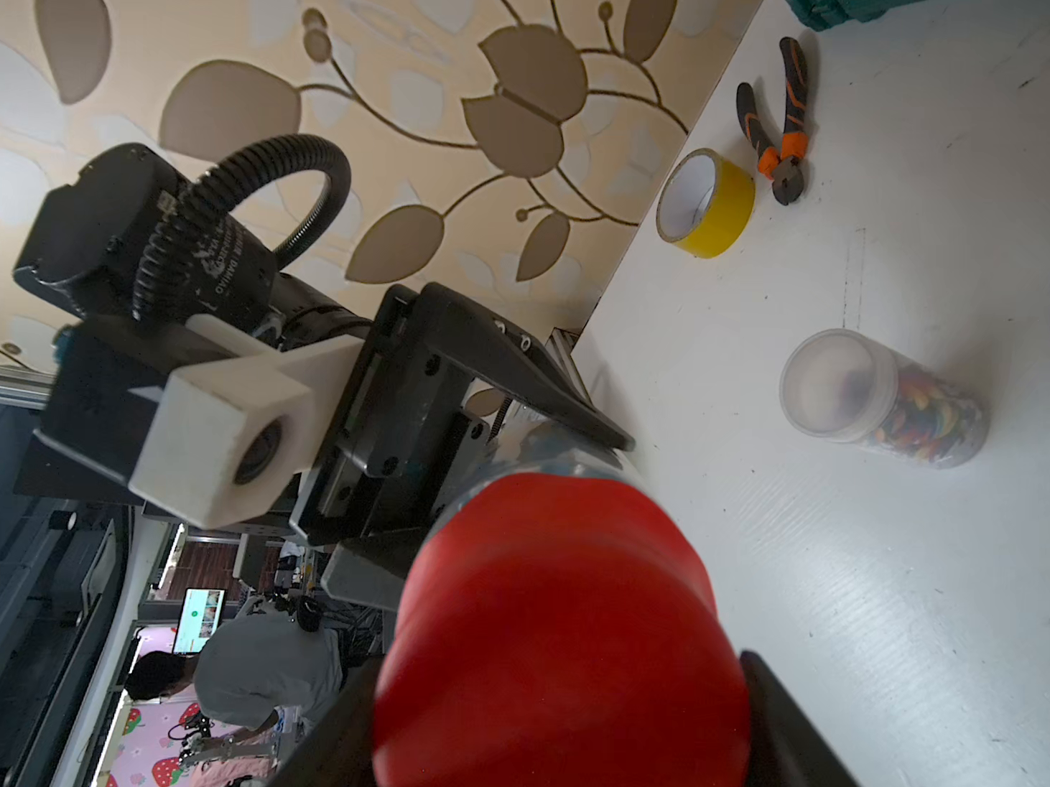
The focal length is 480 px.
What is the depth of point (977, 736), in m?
0.267
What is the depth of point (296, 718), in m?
2.996
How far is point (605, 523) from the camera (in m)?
0.086
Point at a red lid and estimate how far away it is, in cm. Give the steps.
Position in the image: (559, 662)
Edges: (384, 660), (737, 660)
Size in pixels = 737 − 384 = 353 px
Actual size ≈ 5.7 cm
Depth = focal length × actual size / size in pixels = 480 × 5.7 / 353 = 7.8 cm
